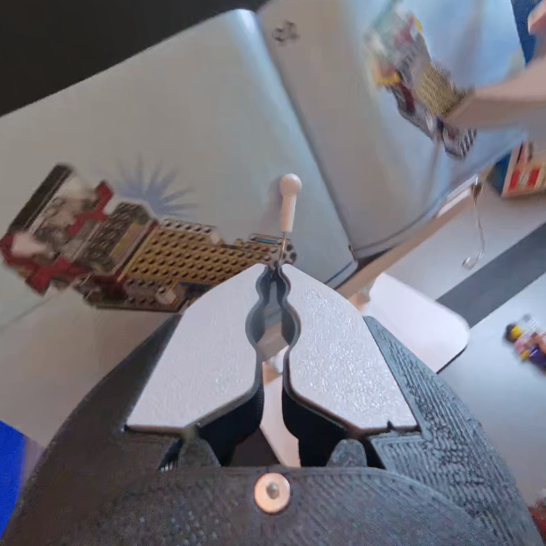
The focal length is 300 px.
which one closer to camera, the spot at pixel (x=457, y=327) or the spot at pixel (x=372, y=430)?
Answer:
The spot at pixel (x=372, y=430).
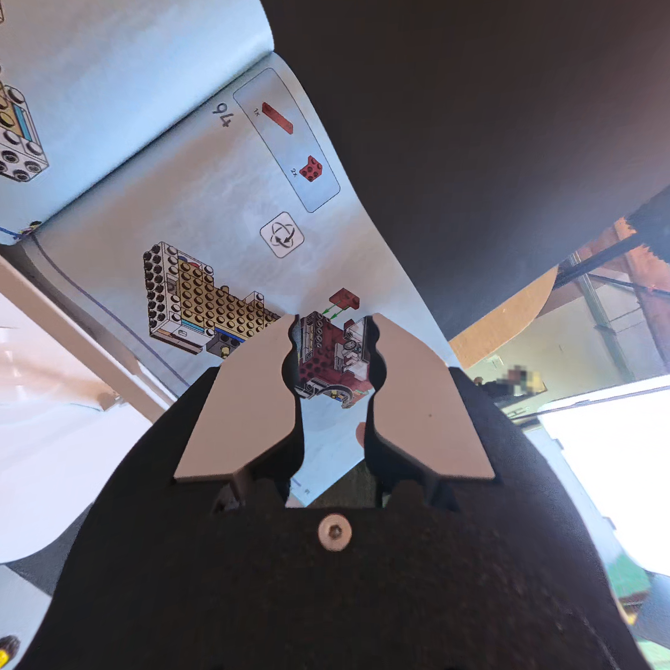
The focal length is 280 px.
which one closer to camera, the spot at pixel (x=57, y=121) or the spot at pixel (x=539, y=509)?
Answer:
The spot at pixel (x=539, y=509).
